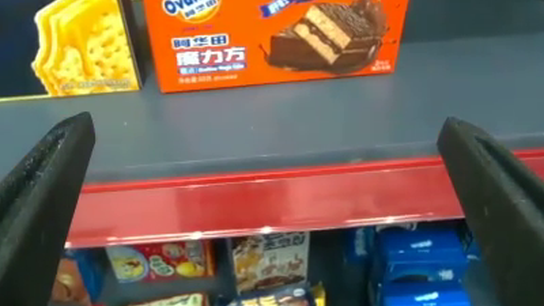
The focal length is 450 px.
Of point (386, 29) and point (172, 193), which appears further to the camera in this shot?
point (386, 29)

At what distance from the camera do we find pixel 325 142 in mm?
291

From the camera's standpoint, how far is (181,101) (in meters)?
0.324

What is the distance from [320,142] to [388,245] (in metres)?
0.341

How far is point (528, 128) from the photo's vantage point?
302mm

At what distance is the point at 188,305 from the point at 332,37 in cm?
40.3

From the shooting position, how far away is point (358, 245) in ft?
2.251

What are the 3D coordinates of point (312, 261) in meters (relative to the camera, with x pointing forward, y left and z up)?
(0.703, -0.062, -0.170)

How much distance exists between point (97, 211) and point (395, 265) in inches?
15.64

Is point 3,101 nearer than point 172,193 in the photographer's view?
No

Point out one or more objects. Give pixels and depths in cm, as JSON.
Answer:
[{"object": "orange box", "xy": [280, 4], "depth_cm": 29.7}, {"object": "red rail", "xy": [245, 199], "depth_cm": 27.9}, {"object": "dark biscuit box", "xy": [0, 21], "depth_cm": 28.0}]

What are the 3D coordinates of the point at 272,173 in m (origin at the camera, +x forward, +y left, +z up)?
(0.276, 0.000, -0.013)

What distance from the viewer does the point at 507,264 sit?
99 mm

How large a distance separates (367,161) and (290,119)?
60 millimetres

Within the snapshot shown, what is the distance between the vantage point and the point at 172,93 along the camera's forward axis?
0.331m

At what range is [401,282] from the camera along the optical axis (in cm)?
55.3

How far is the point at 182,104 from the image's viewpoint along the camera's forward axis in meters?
0.321
